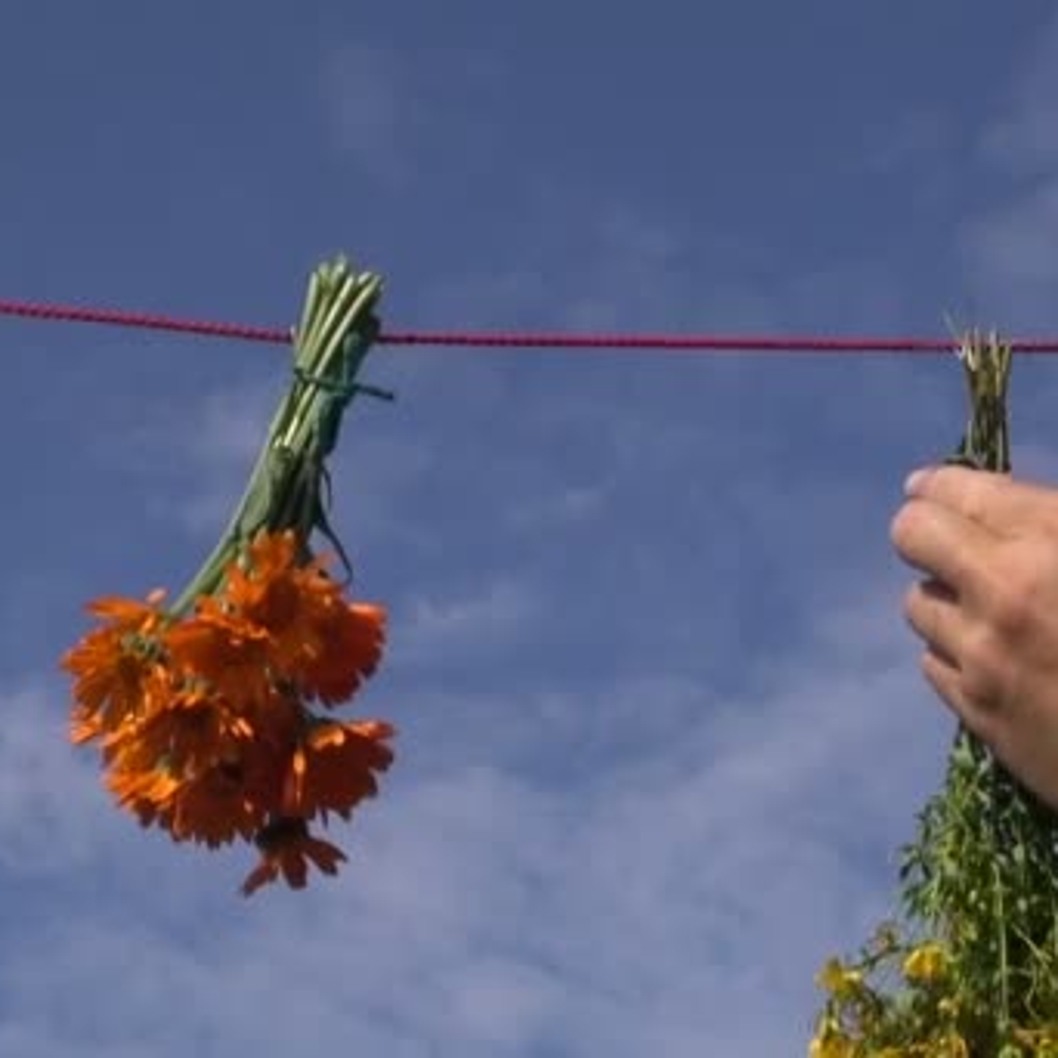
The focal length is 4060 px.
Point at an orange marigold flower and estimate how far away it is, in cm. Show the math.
Pixel: (116, 663)
Opposite edges: (78, 744), (153, 592)
Apparent size = sqrt((153 - 78)^2 + (744 - 592)^2) = 169 px
Actual size: about 6.8 cm
Depth = focal length * actual size / apparent size = 4060 * 6.8 / 169 = 163.4 cm
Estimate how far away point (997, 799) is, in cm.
192.6
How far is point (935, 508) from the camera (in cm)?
122.4
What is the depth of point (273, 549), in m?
1.64
